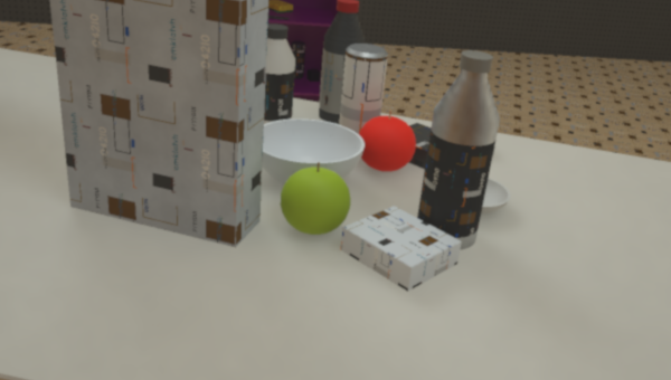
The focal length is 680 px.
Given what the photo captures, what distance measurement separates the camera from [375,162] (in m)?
0.82

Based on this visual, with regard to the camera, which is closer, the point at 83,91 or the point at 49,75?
the point at 83,91

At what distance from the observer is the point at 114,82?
63.1cm

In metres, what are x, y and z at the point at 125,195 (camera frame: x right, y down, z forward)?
(-0.204, 0.005, 0.681)

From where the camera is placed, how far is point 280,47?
2.927ft

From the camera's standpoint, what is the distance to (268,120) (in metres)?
0.93

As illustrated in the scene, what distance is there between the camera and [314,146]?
0.85 meters

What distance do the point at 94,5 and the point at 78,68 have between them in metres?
0.06

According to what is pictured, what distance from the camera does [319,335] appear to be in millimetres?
556

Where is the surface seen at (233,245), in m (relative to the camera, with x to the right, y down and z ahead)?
(-0.098, 0.053, 0.665)

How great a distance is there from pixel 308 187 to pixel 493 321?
0.707 feet

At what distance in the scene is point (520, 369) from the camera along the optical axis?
0.54 m

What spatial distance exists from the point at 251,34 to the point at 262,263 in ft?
0.69

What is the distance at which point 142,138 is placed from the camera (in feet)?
2.12

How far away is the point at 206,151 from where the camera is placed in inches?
24.80

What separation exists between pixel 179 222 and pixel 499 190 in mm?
365

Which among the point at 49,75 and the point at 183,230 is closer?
the point at 183,230

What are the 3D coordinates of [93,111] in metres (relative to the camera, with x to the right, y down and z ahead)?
(-0.224, -0.073, 0.651)

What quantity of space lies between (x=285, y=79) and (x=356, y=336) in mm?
445

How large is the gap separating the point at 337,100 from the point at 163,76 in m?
0.39
